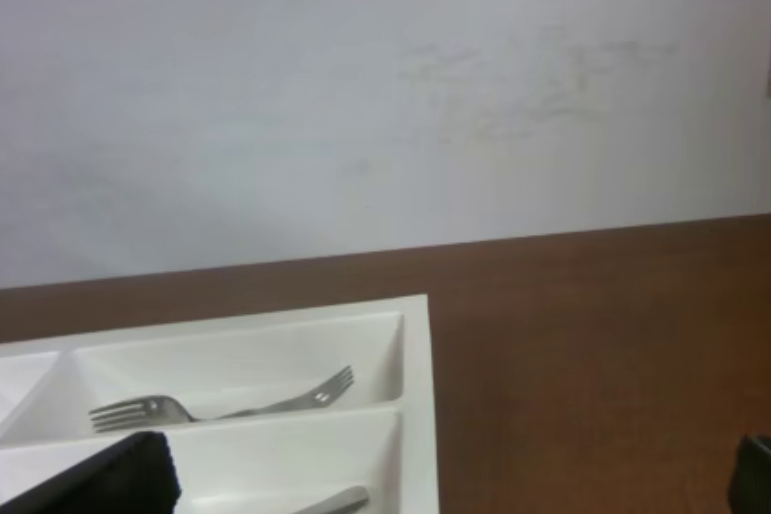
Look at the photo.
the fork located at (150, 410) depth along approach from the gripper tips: 24.1cm
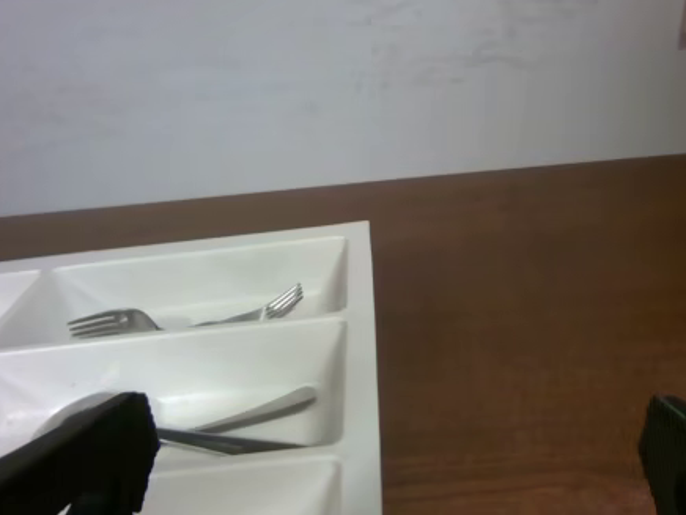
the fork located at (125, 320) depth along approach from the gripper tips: 24.7cm
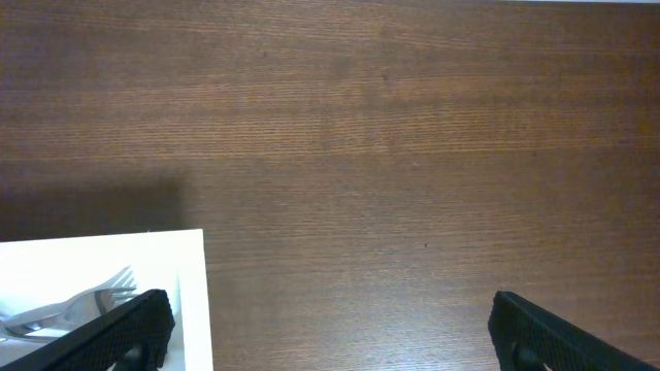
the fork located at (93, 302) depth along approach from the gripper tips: 13.2cm
